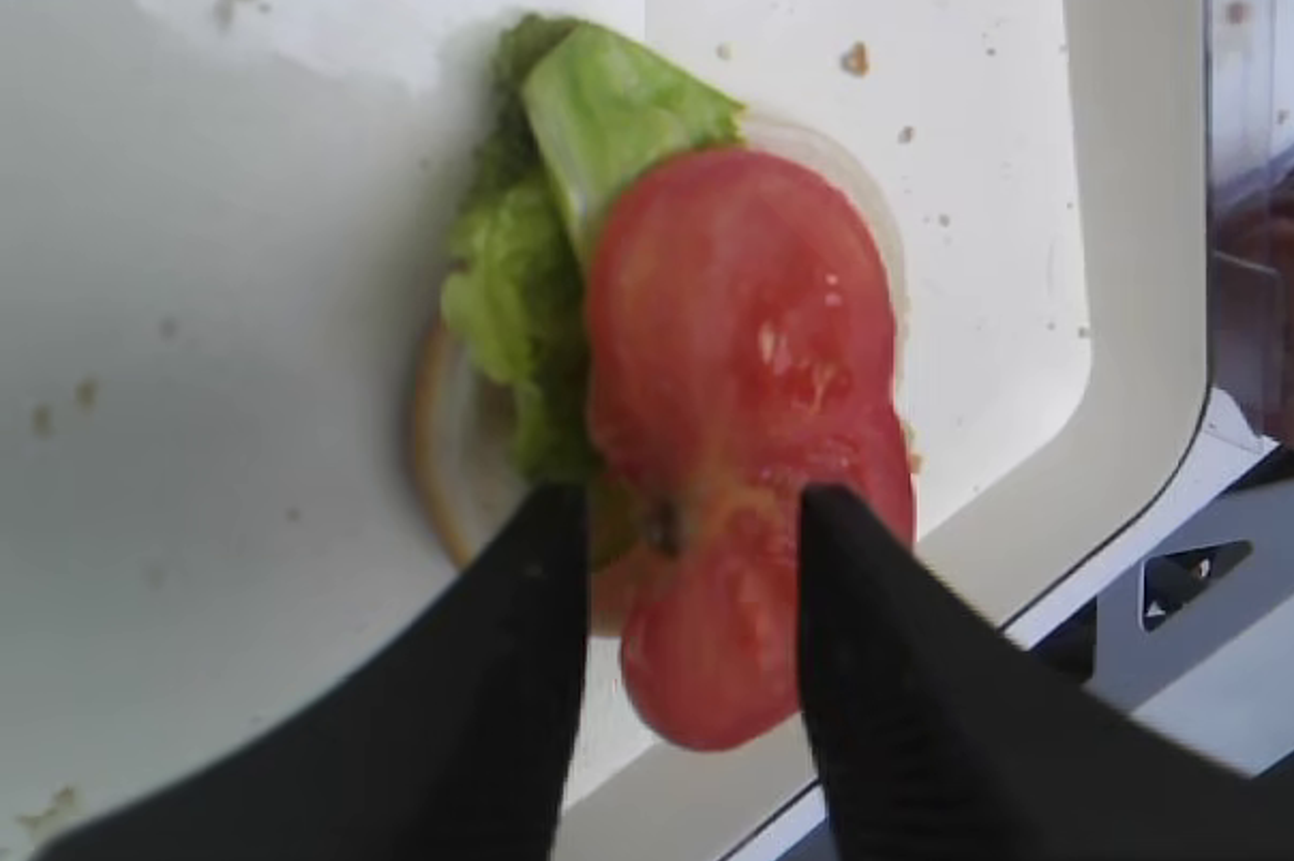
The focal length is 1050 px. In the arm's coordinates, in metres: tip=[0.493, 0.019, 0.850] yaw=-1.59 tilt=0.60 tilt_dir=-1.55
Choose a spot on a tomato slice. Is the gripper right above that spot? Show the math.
Tomato slice: at (740, 395)
Where the gripper would land: (623, 504)
Gap right in the picture ≈ 0.013 m
Gap up in the picture ≈ 0.015 m
Picture right, in the arm's axes = (cos(yaw), sin(yaw)) = (cos(-1.59), sin(-1.59)) = (-0.019, -1.000)
Picture up, in the arm's axes = (-sin(yaw), cos(yaw)) = (1.000, -0.019)
Move = gap right × picture right + gap up × picture up = 0.013 × (-0.019, -1.000) + 0.015 × (1.000, -0.019) = (0.015, -0.013) m
Target = tip + move = (0.493, 0.019) + (0.015, -0.013) = (0.508, 0.006) m
Length of the move = √(0.015² + (-0.013)²) = 0.01985 m
Lined up (within 0.02 m)? 0.01985 < 0.02, so yes
